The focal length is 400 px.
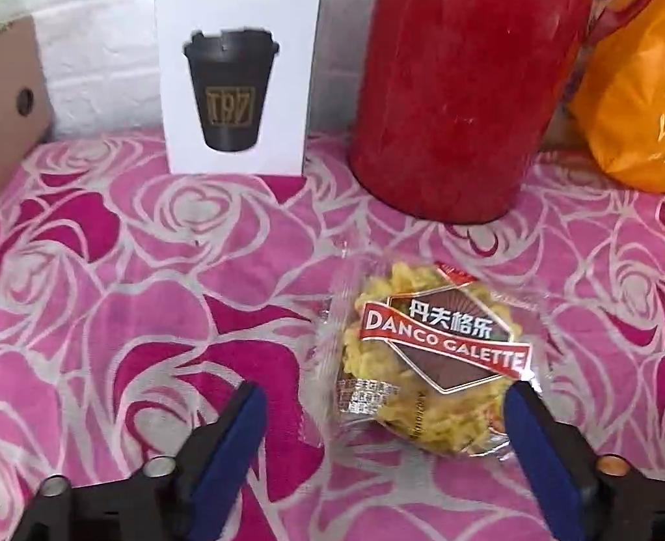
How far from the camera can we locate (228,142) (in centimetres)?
24.6

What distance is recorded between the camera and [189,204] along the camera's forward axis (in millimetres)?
237

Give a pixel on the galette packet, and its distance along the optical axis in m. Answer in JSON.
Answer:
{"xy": [431, 358], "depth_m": 0.158}

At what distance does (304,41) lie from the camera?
0.655ft

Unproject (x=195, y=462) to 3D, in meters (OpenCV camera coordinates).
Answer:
(-0.031, 0.041, 0.077)

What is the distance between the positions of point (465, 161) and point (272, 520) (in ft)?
0.729

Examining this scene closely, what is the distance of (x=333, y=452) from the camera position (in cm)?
15.9

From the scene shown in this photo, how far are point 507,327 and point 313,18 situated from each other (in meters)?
0.189

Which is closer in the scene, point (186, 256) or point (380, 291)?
point (380, 291)

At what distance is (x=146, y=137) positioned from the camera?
0.291 metres

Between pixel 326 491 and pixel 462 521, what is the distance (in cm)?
6.1

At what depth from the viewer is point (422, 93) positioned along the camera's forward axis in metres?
0.209

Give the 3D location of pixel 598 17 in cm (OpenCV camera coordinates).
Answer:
(14.6, -14.8, 15.8)

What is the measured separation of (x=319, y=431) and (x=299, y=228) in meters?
0.117

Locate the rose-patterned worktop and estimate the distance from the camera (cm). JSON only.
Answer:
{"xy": [124, 318], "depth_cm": 18.7}

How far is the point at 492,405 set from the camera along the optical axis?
15.0cm

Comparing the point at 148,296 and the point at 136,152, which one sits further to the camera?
the point at 136,152

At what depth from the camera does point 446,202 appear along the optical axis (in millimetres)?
254

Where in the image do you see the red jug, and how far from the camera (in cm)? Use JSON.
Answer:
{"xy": [482, 38], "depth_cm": 17.6}

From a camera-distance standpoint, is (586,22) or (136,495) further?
(586,22)
